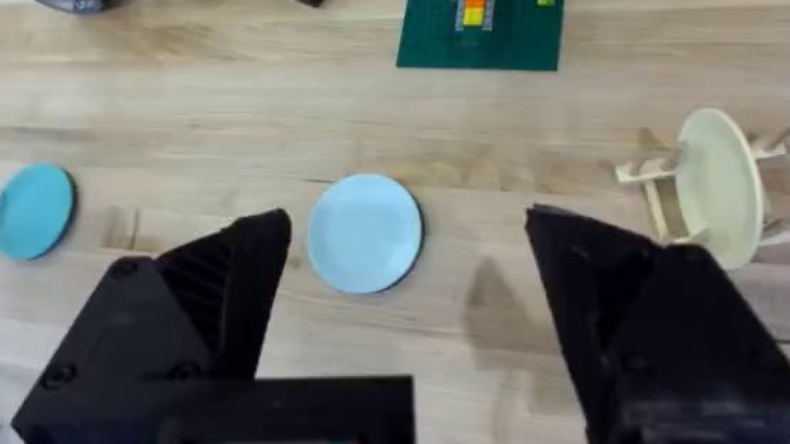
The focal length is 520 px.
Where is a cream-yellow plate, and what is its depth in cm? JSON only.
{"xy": [724, 187], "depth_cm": 35.8}
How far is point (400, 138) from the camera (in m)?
0.514
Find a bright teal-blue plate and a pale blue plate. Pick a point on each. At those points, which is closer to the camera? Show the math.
Bright teal-blue plate: pixel (31, 210), depth ≈ 61.2 cm
Pale blue plate: pixel (365, 230), depth ≈ 49.3 cm
Compare the depths: 49.3 < 61.2
Answer: pale blue plate
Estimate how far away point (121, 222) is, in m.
0.579
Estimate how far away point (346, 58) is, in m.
0.557
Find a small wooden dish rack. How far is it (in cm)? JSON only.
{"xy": [661, 182], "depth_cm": 43.6}
